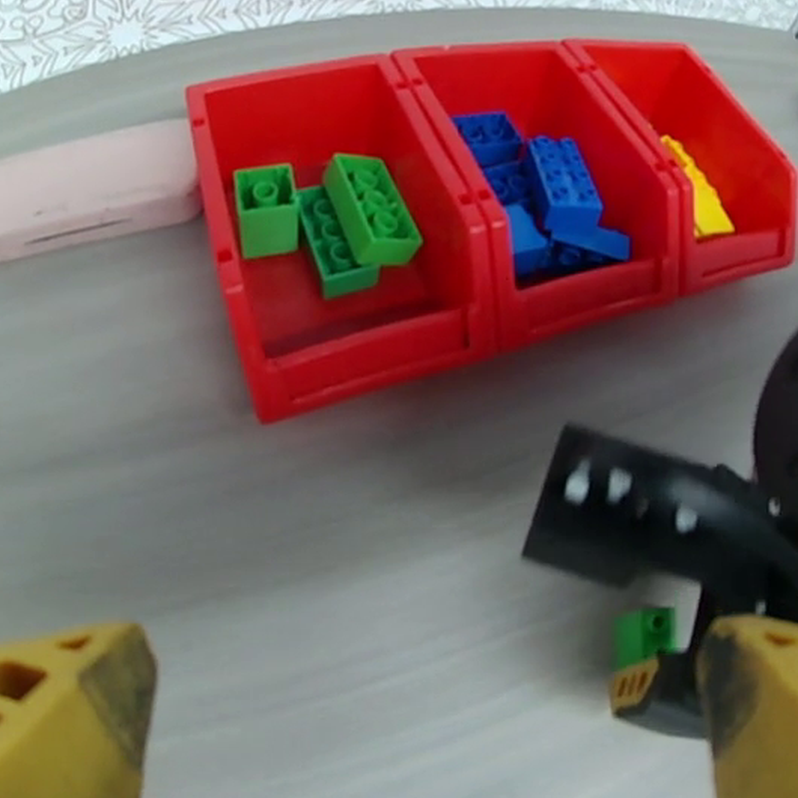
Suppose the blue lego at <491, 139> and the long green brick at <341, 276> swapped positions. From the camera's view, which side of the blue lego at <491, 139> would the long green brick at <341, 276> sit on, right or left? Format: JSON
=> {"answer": "right"}
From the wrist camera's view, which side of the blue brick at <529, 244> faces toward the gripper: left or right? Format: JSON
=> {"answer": "left"}
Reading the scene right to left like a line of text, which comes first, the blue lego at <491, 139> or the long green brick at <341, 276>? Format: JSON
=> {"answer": "the blue lego"}
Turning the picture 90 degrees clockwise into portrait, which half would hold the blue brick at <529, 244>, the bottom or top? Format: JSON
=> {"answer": "bottom"}
